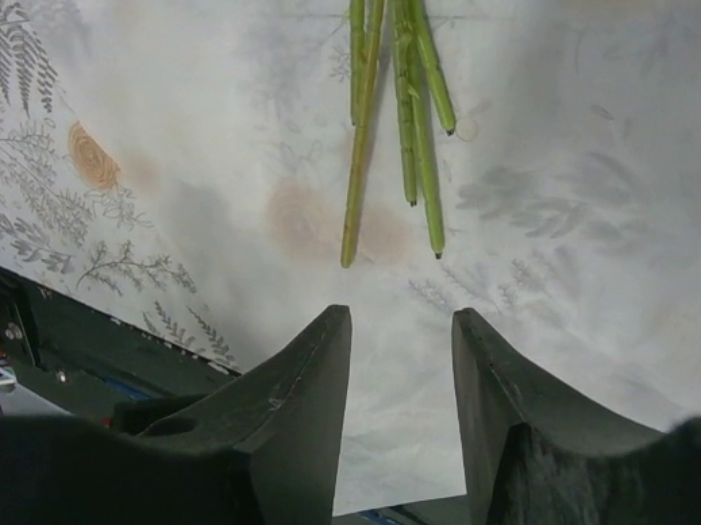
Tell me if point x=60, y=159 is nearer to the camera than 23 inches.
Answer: Yes
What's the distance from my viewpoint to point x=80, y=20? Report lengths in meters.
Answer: 0.299
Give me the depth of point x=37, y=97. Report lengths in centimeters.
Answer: 34.8
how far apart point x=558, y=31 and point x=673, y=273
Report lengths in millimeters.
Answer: 89
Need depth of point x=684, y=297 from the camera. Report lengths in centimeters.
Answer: 19.0
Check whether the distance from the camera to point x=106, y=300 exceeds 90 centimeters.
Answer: No
